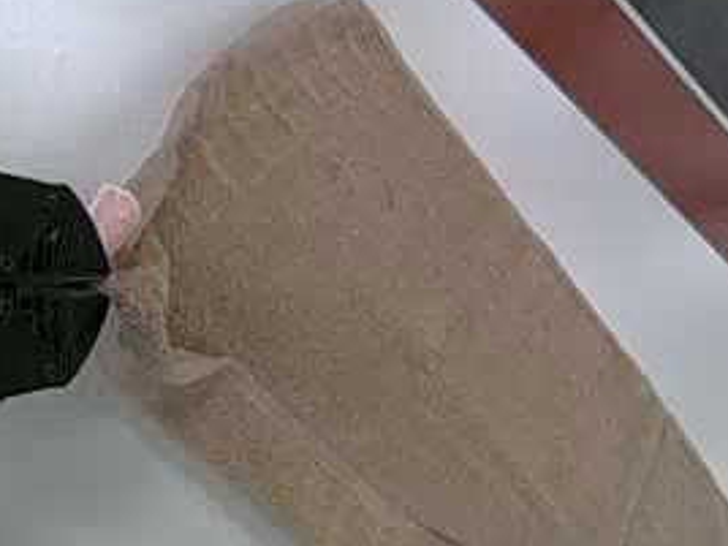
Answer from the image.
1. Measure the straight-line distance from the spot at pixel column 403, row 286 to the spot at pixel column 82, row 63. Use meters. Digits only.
0.206
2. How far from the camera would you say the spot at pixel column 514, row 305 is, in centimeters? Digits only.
40.7
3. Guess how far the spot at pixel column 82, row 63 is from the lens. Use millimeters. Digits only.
275
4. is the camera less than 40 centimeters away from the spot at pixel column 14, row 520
Yes
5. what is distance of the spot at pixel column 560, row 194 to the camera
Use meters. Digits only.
0.497
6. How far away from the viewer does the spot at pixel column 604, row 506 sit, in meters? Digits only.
0.403
